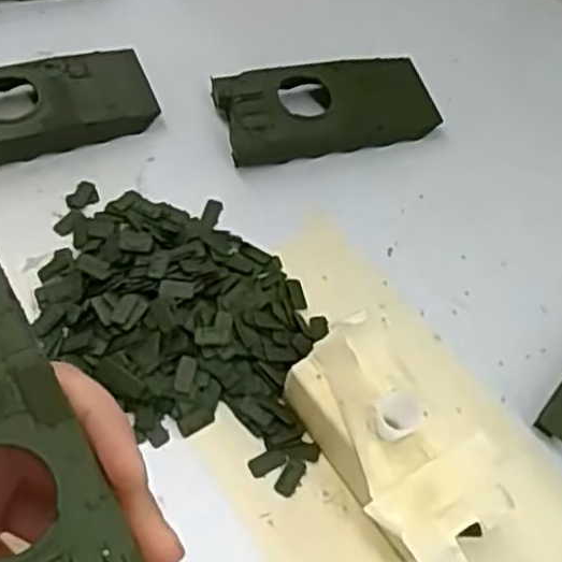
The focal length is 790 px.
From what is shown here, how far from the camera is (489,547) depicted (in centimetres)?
29.3

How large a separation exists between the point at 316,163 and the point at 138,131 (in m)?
0.09

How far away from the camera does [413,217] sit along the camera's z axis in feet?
1.20

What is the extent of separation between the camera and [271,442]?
0.30 m

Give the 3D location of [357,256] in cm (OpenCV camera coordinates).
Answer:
(3.4, -1.1, 35.1)

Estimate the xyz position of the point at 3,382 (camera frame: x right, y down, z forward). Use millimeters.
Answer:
(-70, 25, 199)

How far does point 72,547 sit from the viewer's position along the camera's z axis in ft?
0.64

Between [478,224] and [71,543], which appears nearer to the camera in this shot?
[71,543]

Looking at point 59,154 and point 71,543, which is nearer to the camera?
point 71,543

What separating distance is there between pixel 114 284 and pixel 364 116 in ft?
0.47

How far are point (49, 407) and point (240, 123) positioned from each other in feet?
0.63

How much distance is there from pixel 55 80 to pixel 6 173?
0.05m

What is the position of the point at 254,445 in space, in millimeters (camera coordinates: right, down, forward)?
(-10, 63, 305)

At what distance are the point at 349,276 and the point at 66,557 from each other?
0.608 ft

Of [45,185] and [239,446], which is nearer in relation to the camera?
[239,446]

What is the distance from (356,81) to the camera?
0.38m

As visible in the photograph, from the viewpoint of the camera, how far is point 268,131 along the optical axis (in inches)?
14.15

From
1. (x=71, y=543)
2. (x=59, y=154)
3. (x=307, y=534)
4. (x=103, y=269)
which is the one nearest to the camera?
(x=71, y=543)

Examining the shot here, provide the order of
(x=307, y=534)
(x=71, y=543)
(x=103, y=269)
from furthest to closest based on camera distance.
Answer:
1. (x=103, y=269)
2. (x=307, y=534)
3. (x=71, y=543)

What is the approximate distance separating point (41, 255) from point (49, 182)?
0.04 metres

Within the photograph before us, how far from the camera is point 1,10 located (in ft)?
1.35

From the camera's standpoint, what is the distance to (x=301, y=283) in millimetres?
342

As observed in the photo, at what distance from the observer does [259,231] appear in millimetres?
358
